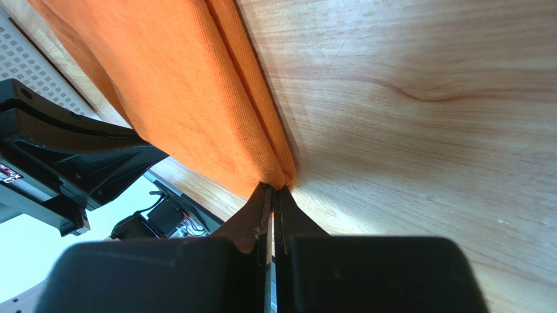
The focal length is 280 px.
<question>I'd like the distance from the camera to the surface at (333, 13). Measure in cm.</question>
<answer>The surface at (333, 13) is at a depth of 7 cm.</answer>
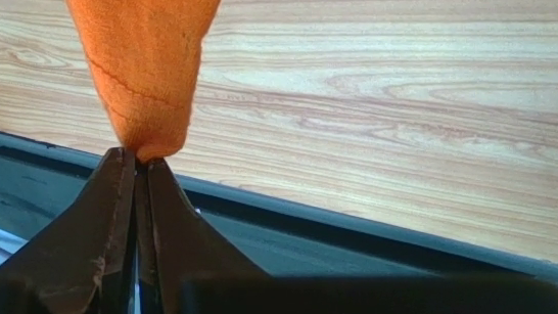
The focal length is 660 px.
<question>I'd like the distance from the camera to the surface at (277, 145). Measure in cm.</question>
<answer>The surface at (277, 145) is at a depth of 28 cm.</answer>
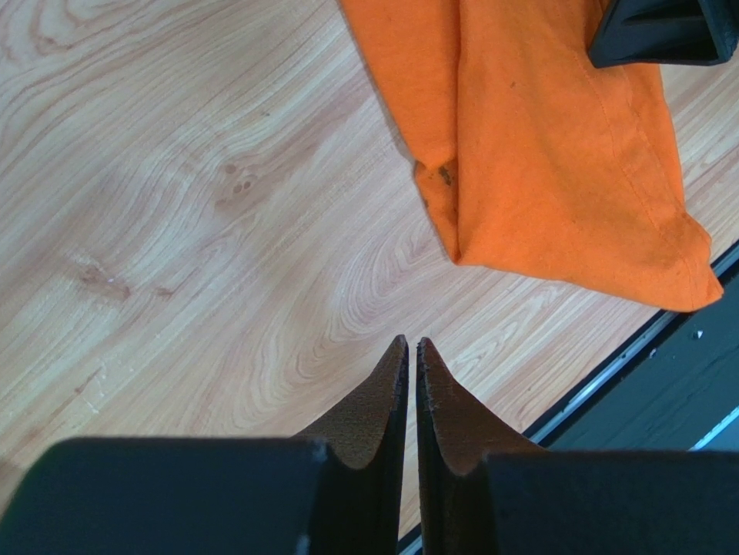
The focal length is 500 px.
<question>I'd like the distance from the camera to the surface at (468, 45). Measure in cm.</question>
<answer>The surface at (468, 45) is at a depth of 26 cm.</answer>
